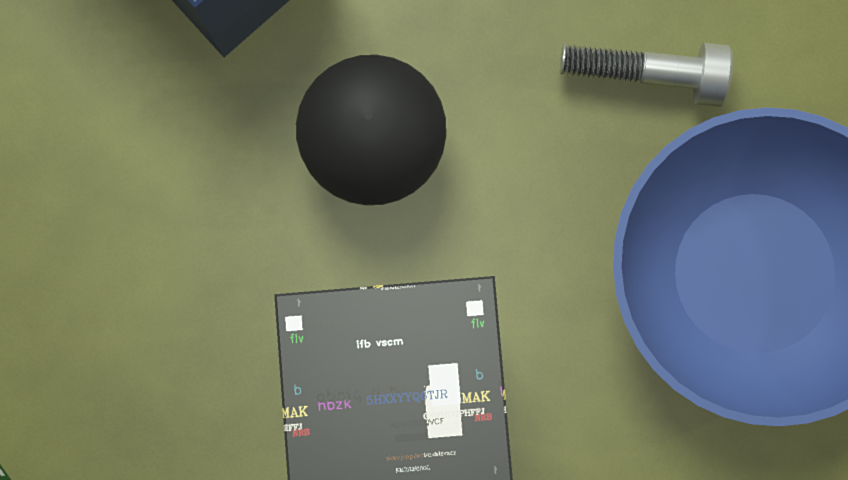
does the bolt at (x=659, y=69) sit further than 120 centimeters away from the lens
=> nope
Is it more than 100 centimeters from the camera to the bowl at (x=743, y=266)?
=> nope
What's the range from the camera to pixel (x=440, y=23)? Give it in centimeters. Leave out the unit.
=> 58.9
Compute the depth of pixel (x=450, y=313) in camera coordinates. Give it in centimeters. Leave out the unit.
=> 45.0
